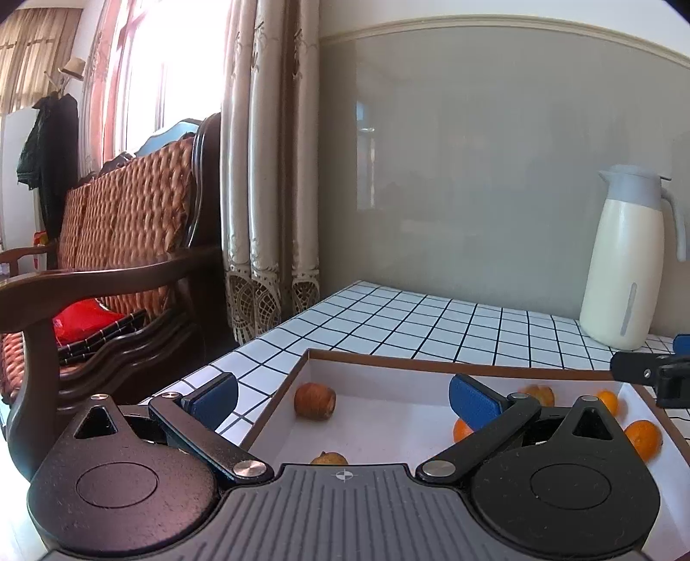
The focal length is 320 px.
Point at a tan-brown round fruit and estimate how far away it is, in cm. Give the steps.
Location: (315, 400)
Edge pixels: (294, 396), (334, 406)
Size in pixels = sqrt((334 - 294)**2 + (406 - 396)**2) = 41 px
True size ~ 3.3 cm
Distance = focal length * true size / size in pixels = 320 * 3.3 / 41 = 25.8 cm
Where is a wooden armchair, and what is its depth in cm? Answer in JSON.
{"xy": [140, 238], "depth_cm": 73.8}
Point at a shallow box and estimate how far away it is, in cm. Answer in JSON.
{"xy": [393, 414], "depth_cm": 26.3}
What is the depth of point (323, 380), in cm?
28.3
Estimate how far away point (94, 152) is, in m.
1.19
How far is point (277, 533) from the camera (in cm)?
4.3
